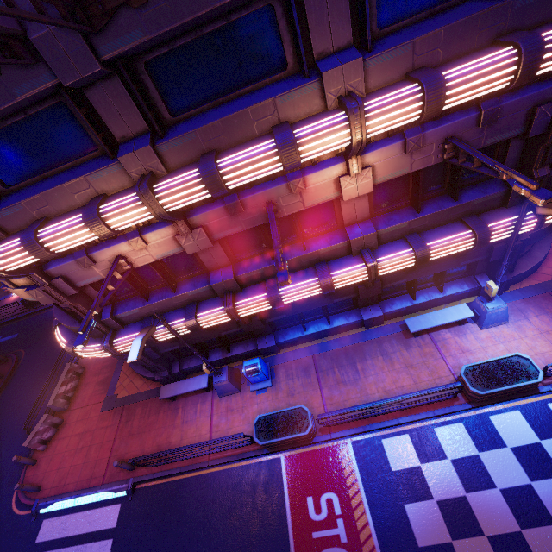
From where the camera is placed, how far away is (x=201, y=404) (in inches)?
503

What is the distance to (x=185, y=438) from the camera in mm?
11953

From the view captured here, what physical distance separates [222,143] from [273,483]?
11.3 metres

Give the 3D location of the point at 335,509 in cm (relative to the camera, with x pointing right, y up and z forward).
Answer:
(195, -761, 900)

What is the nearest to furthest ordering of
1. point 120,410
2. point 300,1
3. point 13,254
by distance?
1. point 300,1
2. point 13,254
3. point 120,410

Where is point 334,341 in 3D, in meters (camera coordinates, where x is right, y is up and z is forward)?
(2.69, -3.05, 12.77)

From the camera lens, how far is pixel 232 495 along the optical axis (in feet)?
33.3

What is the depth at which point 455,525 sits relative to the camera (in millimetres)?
7941

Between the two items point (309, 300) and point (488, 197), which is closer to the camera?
point (488, 197)

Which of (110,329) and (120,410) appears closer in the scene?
(110,329)

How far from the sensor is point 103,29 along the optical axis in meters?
5.11

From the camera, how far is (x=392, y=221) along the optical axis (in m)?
9.06

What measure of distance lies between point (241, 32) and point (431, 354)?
39.6ft

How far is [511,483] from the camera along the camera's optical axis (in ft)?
26.8

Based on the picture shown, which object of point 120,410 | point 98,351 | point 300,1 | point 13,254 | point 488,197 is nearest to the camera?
point 300,1

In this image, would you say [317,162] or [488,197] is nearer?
[317,162]

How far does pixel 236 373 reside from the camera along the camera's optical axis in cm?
1295

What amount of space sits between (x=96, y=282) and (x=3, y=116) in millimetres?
5386

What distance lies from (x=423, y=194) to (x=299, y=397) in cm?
904

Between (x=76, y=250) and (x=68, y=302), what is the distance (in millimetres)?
2132

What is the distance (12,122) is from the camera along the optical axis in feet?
21.0

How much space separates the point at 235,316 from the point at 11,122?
770cm

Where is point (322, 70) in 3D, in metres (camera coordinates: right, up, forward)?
(0.98, 4.37, 5.87)
